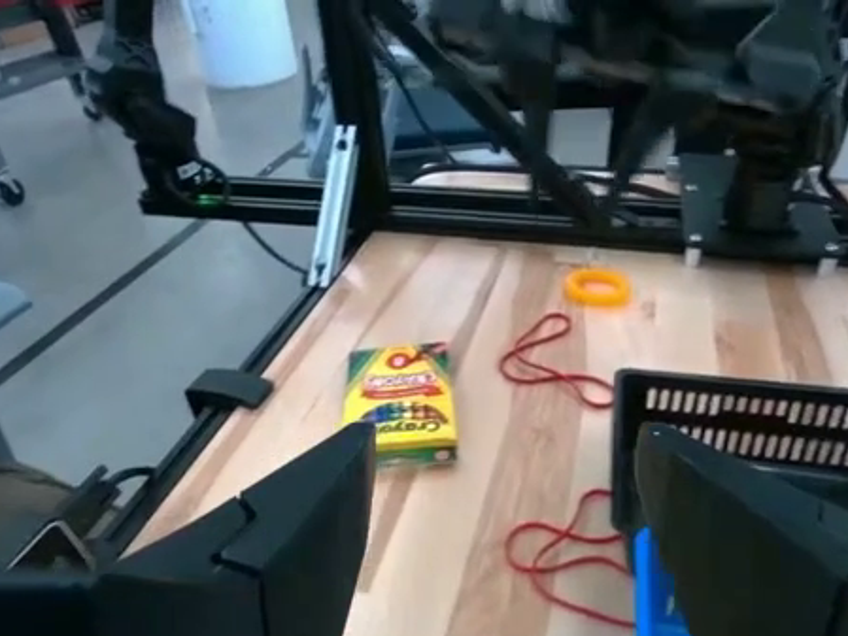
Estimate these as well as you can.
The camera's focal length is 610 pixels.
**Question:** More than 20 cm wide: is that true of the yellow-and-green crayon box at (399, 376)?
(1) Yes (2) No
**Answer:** (2)

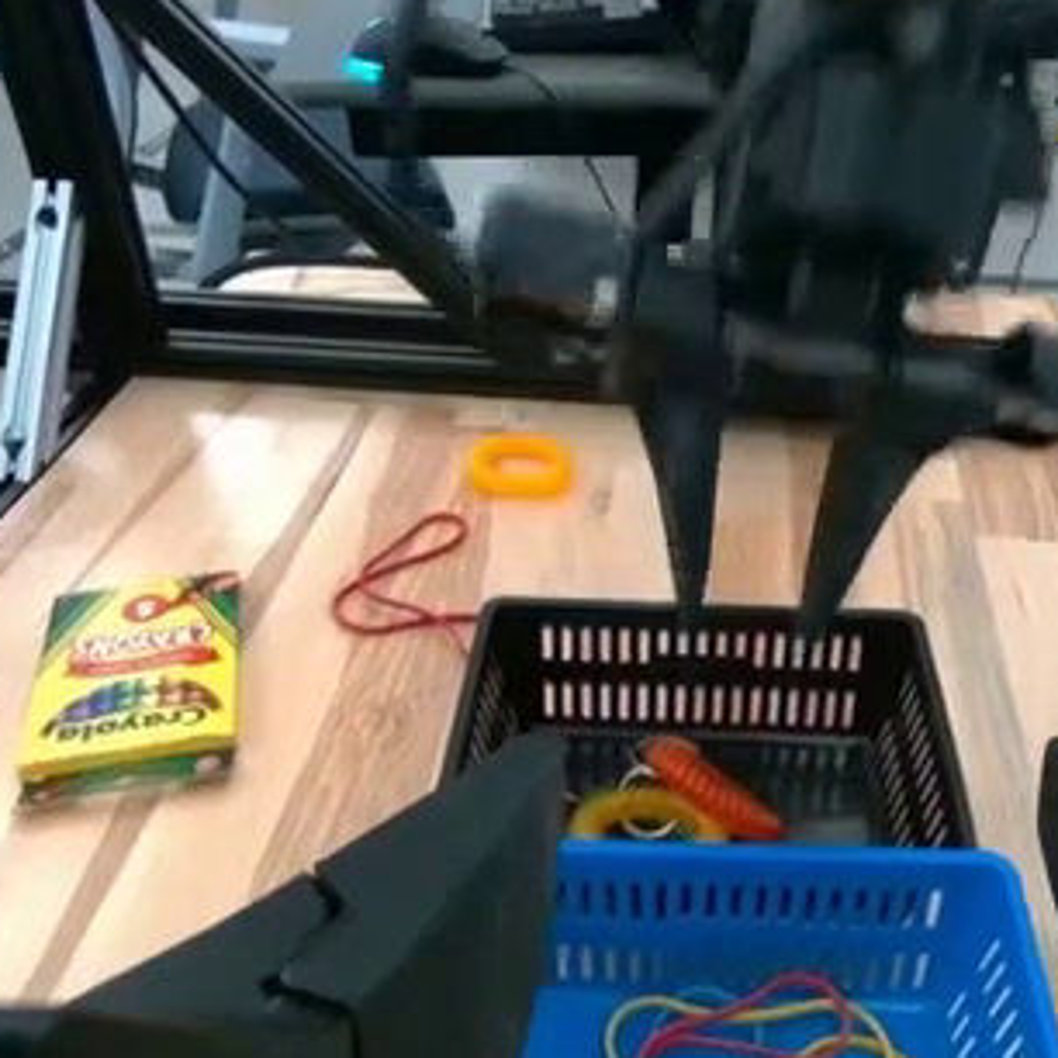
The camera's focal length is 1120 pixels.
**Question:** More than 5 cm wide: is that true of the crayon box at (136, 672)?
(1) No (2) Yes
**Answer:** (2)

